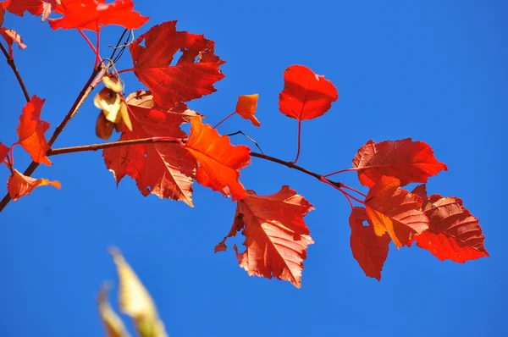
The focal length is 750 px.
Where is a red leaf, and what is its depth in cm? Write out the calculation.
Location: (156, 157)
Opposite edges: (135, 92), (170, 198)
Apparent size = √((170 − 135)² + (198 − 92)²) = 112 px
Physical size ≈ 6.1 cm
Distance from the camera = focal length × physical size / apparent size = 750 × 6.1 / 112 = 40.8 cm
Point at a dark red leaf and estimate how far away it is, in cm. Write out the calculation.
Location: (396, 162)
Opposite edges: (353, 162), (445, 165)
Apparent size = √((445 − 353)² + (165 − 162)²) = 92 px
Physical size ≈ 5.4 cm
Distance from the camera = focal length × physical size / apparent size = 750 × 5.4 / 92 = 44.0 cm
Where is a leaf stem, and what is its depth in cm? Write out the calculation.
Location: (299, 135)
Opposite edges: (295, 162), (300, 119)
Apparent size = √((300 − 295)² + (162 − 119)²) = 43 px
Physical size ≈ 2.4 cm
Distance from the camera = focal length × physical size / apparent size = 750 × 2.4 / 43 = 41.9 cm
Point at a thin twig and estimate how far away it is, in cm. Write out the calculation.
Location: (181, 142)
Opposite edges: (49, 150), (341, 185)
Apparent size = √((341 − 49)² + (185 − 150)²) = 294 px
Physical size ≈ 14.1 cm
Distance from the camera = focal length × physical size / apparent size = 750 × 14.1 / 294 = 36.0 cm
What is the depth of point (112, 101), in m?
0.329
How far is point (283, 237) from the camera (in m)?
0.406
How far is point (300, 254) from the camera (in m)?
0.401
